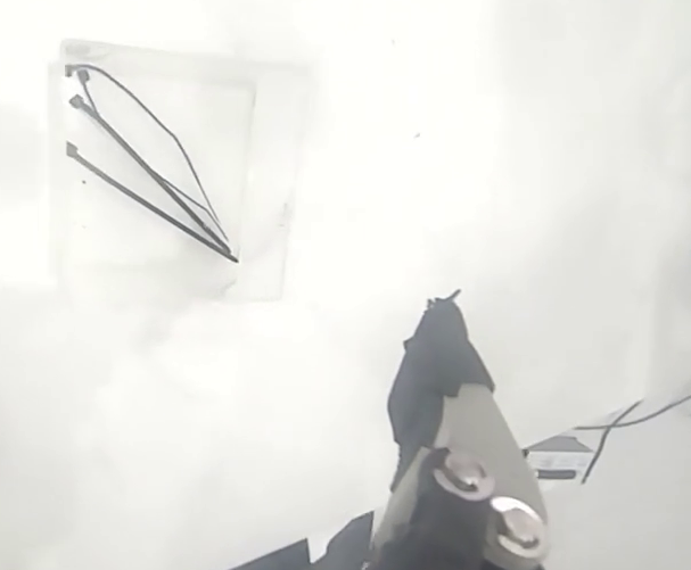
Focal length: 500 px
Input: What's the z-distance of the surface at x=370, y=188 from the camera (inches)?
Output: 11.0 in
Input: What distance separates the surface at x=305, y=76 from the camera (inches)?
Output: 9.5 in
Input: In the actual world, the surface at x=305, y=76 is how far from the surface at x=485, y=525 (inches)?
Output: 8.2 in
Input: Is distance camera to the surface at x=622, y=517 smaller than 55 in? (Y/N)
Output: N
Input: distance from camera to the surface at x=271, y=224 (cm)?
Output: 25.3 cm
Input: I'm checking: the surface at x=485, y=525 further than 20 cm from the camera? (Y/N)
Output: N
